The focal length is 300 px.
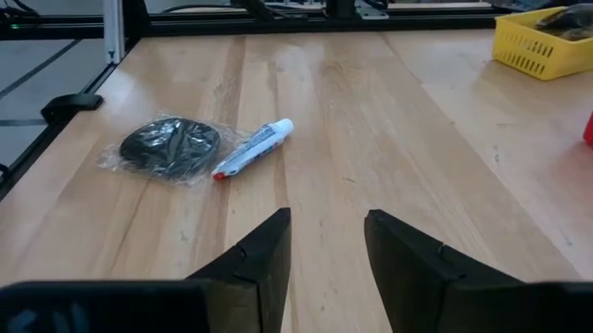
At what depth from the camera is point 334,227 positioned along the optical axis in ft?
0.730

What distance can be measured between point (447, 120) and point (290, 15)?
0.350 meters

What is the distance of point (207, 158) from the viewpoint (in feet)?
0.872

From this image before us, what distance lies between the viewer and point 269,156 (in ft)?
0.923

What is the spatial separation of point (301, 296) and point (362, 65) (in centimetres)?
35.3

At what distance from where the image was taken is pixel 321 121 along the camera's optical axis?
0.326 meters

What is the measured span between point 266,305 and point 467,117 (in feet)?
1.137

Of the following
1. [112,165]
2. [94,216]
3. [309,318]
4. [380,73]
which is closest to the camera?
[309,318]

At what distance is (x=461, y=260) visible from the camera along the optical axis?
66mm

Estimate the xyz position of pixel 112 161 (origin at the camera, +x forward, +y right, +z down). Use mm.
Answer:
(273, -169, -7)

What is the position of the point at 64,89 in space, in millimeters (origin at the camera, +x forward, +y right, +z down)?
(392, -306, -105)

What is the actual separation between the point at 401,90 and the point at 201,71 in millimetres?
270

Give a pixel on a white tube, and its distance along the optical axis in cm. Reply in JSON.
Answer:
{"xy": [254, 147], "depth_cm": 26.4}

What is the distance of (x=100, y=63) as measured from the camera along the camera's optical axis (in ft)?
1.449

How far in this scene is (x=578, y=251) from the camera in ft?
0.686

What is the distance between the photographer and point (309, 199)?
242mm

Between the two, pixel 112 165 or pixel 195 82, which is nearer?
pixel 112 165

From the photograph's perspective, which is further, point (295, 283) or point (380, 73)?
point (380, 73)
